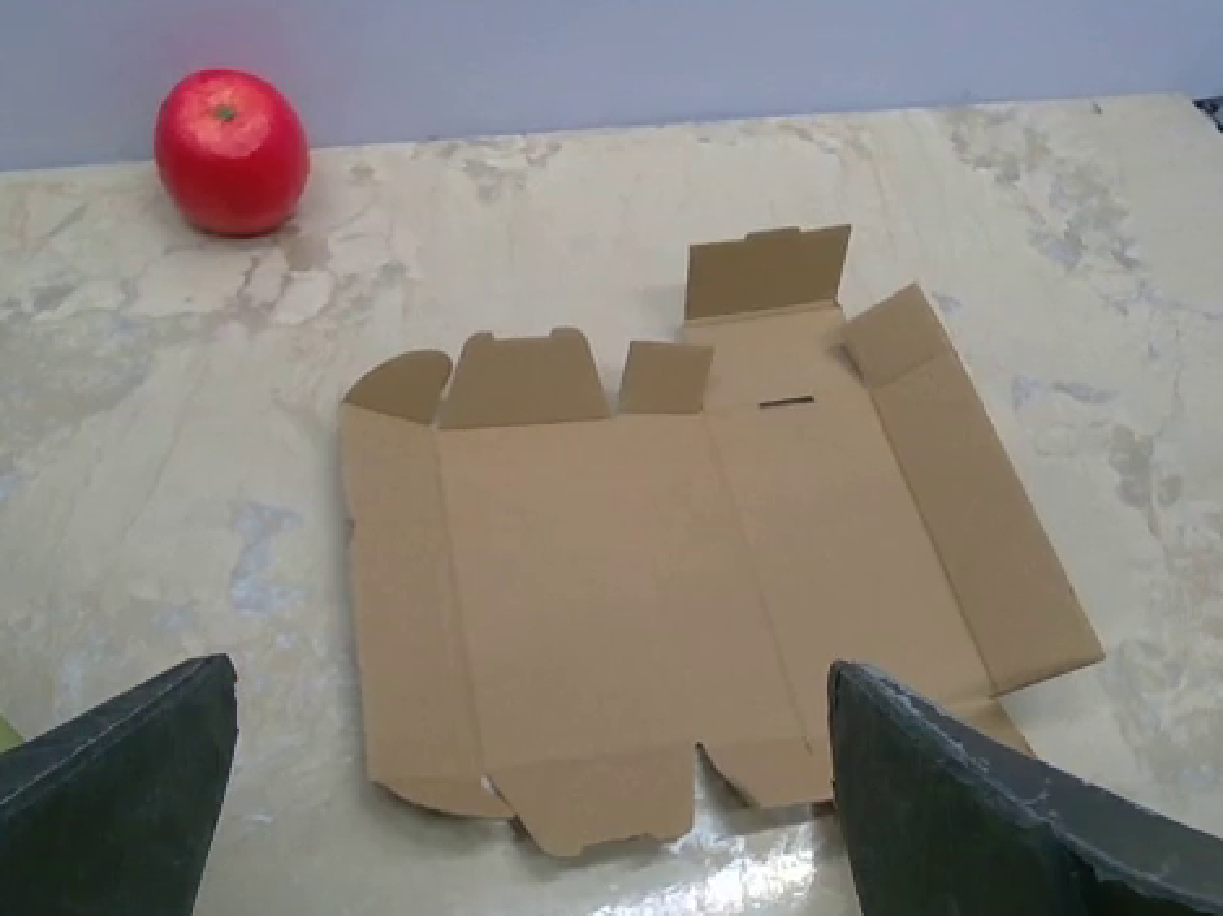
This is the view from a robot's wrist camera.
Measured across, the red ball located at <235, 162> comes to 7 centimetres.
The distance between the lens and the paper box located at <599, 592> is 46 centimetres.
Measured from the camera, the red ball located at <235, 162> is 49 centimetres away.
